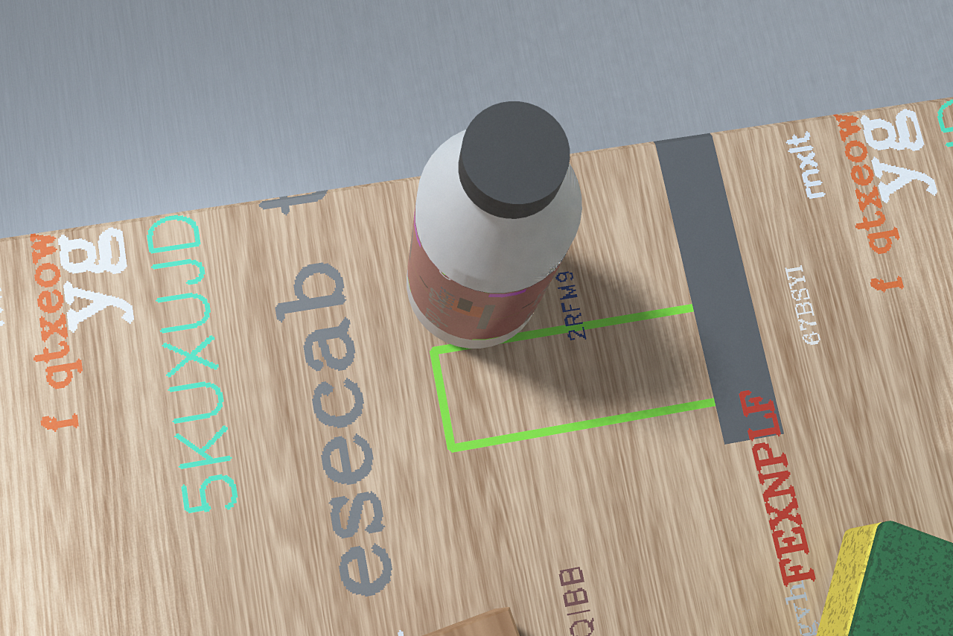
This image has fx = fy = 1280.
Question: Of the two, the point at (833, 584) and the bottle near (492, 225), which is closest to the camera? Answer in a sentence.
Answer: The point at (833, 584) and the bottle near (492, 225) differ in depth, and the closer of them is the bottle near (492, 225).

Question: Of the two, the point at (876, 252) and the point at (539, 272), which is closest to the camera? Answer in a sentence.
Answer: The point at (876, 252) and the point at (539, 272) differ in depth, and the closer of them is the point at (539, 272).

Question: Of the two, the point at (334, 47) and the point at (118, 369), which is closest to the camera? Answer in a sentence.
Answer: The point at (334, 47) and the point at (118, 369) differ in depth, and the closer of them is the point at (118, 369).

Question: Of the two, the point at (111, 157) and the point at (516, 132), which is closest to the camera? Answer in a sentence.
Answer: The point at (111, 157) and the point at (516, 132) differ in depth, and the closer of them is the point at (516, 132).

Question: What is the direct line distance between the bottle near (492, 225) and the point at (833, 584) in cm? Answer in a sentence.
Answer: The bottle near (492, 225) and the point at (833, 584) are 20.1 cm apart.

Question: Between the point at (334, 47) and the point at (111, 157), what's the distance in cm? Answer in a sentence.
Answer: The direct distance between the point at (334, 47) and the point at (111, 157) works out to 27.9 cm.

